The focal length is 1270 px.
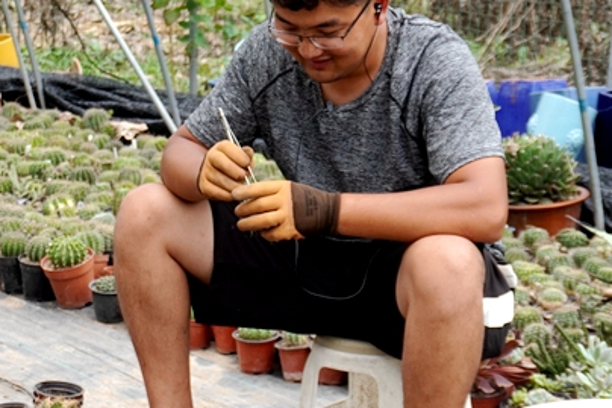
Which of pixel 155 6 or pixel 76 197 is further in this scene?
pixel 155 6

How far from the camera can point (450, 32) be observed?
300cm

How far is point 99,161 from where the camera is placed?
248 inches

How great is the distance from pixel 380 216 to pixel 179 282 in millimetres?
554

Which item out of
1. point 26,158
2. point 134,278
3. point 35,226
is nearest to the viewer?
point 134,278

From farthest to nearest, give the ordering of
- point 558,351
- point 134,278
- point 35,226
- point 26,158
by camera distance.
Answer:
point 26,158 > point 35,226 > point 558,351 > point 134,278

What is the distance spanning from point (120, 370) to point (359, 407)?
1057mm

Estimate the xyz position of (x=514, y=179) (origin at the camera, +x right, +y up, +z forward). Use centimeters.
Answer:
(89, 10, 556)

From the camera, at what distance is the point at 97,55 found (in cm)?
1012

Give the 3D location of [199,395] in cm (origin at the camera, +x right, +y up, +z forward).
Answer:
(-32, -57, 380)

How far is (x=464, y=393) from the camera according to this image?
109 inches

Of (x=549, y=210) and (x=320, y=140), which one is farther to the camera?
(x=549, y=210)

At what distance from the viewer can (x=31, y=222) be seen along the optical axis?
5.10 metres

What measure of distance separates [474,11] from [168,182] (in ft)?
19.3

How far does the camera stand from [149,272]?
2999mm

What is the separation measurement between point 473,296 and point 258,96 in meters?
0.75

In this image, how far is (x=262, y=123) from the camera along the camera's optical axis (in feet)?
10.3

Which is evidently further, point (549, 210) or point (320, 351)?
point (549, 210)

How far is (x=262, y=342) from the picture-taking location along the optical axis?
12.9ft

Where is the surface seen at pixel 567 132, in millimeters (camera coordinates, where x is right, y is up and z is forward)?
(1317, 359, 6599)

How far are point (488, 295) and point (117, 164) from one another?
141 inches

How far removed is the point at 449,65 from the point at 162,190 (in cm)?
74

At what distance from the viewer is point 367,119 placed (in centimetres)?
297
